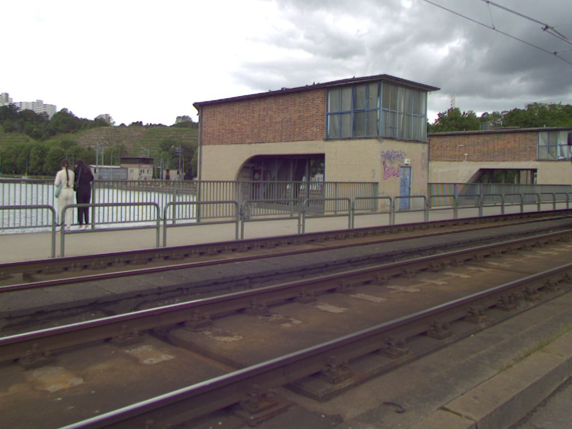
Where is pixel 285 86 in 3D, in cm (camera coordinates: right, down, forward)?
(-6, -601, 2533)

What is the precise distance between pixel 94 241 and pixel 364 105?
49.0 ft

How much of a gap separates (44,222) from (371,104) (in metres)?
14.8

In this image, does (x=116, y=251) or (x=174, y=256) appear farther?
(x=116, y=251)

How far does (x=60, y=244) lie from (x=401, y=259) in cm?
628

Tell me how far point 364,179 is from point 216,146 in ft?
31.9

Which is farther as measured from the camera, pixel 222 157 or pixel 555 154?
pixel 555 154

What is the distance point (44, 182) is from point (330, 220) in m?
8.87

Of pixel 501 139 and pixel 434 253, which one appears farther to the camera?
pixel 501 139

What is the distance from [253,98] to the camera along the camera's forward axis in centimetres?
2664

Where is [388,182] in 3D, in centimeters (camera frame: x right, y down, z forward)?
(413, -132, 2223)

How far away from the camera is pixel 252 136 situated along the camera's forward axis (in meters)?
26.8

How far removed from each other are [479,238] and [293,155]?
16743mm

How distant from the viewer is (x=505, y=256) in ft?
31.4

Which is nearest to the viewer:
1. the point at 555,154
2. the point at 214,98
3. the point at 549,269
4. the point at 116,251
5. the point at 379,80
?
the point at 549,269

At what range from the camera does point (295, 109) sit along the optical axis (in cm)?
2479

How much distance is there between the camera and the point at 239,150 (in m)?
27.5

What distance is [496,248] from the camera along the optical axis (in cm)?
989

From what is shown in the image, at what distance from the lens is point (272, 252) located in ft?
26.6

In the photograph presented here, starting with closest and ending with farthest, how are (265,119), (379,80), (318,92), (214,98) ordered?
(379,80) → (318,92) → (265,119) → (214,98)

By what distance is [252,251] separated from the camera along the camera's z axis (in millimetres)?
9496

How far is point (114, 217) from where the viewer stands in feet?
42.1

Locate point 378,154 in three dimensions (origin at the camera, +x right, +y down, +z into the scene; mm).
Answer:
(3714, -2381, 21982)
